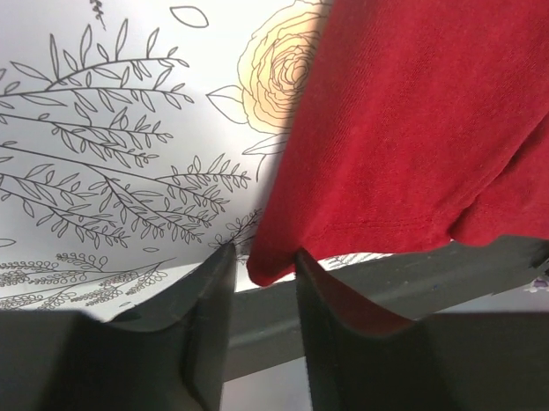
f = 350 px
In camera coordinates, the point at [296, 307] has a depth of 217 millimetres.
The estimated depth of the point at [528, 209] from the camera is 194 millimetres.
Seen from the camera, the point at [400, 40] lies at a depth of 98 millimetres.
The picture puts the point at [272, 201] at a depth of 132 millimetres.
The point at [272, 201] lies at a distance from the point at [296, 307] of about 108 millimetres.
The depth at the point at [90, 247] is 120 millimetres.
The estimated depth of the point at [242, 328] from the camera is 211 millimetres.
